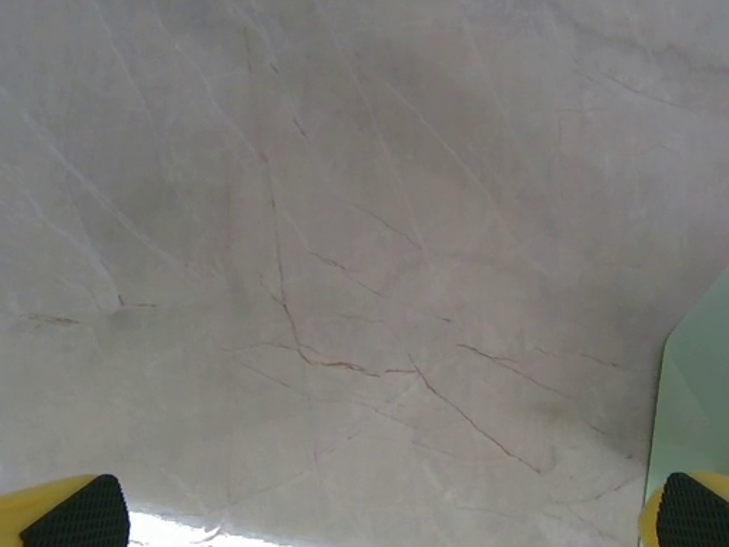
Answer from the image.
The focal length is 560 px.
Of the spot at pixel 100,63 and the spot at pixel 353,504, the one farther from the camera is the spot at pixel 353,504.
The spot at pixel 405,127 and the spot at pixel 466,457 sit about 10 cm from each other.
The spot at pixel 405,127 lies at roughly 16 cm from the camera.
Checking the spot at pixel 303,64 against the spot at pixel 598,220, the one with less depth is the spot at pixel 303,64.
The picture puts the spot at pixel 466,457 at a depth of 17 cm.
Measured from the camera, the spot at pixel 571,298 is 18 cm away.
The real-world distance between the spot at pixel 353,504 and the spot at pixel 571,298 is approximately 9 cm.
